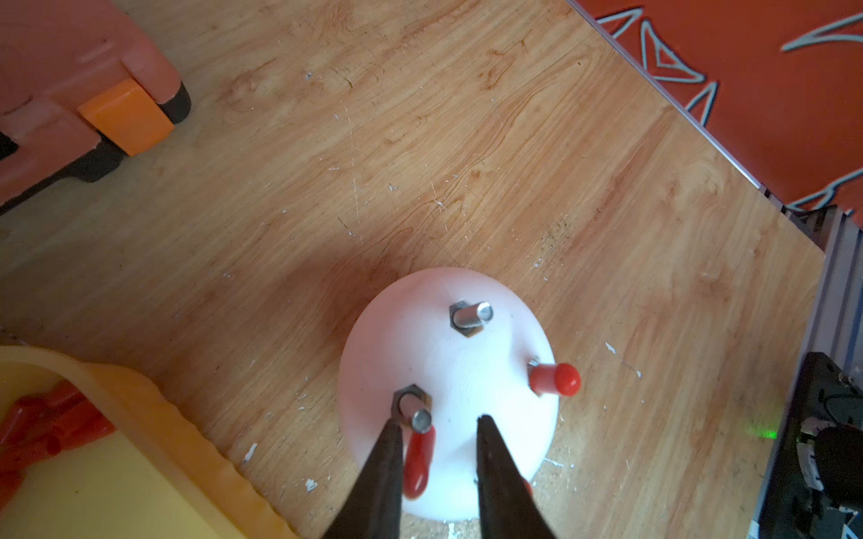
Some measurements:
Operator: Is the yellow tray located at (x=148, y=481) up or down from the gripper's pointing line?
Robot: down
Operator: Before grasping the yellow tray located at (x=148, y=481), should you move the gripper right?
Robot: no
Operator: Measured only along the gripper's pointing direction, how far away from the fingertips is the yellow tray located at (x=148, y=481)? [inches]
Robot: 1.6 inches
